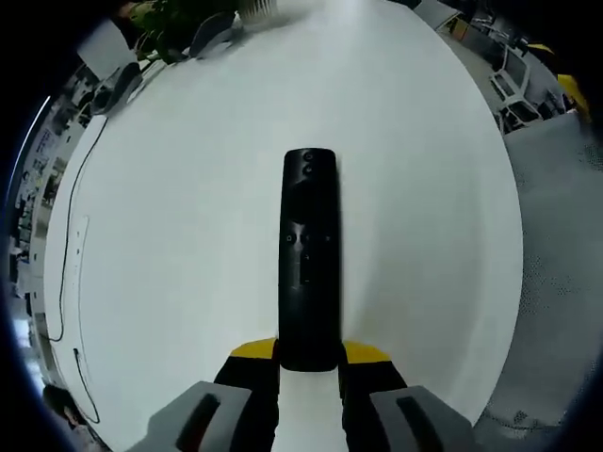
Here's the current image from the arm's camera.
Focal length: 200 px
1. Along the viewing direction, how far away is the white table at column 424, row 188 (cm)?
14.2 cm
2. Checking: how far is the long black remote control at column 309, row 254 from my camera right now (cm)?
11.4 cm
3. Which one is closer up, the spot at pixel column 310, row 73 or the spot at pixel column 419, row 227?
the spot at pixel column 419, row 227
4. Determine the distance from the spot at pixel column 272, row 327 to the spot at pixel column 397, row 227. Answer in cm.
11.5 cm
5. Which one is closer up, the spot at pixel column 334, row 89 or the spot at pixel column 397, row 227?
the spot at pixel column 397, row 227
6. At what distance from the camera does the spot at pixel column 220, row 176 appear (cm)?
15.2 cm
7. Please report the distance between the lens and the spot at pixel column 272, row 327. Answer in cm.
12.9 cm
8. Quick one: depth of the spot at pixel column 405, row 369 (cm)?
11.7 cm
